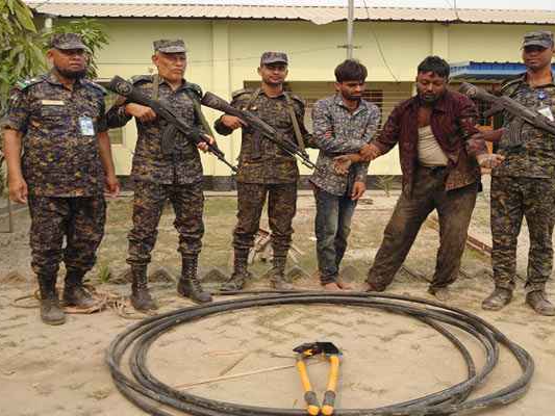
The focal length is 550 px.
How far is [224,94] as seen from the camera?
13.8m

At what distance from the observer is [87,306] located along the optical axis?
4189 mm

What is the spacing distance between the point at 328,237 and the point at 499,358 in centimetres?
174

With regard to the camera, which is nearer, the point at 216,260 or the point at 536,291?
the point at 536,291

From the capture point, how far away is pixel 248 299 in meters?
4.25

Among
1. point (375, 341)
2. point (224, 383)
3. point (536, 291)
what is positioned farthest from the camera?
point (536, 291)

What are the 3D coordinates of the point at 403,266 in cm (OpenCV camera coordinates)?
(118, 55, 514)

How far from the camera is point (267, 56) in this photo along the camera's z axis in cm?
437

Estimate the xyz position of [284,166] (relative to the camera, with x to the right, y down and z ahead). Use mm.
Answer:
(61, -341, 4574)

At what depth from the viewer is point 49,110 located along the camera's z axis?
148 inches

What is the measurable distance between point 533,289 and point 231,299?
237 cm

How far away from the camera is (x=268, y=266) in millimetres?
5967

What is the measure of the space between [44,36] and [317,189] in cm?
397

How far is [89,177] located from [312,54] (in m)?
11.1

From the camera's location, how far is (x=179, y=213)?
431cm

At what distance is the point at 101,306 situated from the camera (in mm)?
4199

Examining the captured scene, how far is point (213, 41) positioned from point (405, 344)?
11616mm

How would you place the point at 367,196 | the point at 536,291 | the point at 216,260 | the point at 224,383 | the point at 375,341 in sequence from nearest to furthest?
the point at 224,383, the point at 375,341, the point at 536,291, the point at 216,260, the point at 367,196

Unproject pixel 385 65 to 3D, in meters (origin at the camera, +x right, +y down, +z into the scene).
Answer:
(2.81, -3.72, 14.25)

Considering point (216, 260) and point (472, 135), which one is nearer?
point (472, 135)

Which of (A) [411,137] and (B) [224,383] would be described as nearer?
(B) [224,383]

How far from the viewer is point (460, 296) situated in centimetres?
460

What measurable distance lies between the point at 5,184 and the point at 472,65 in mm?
10565
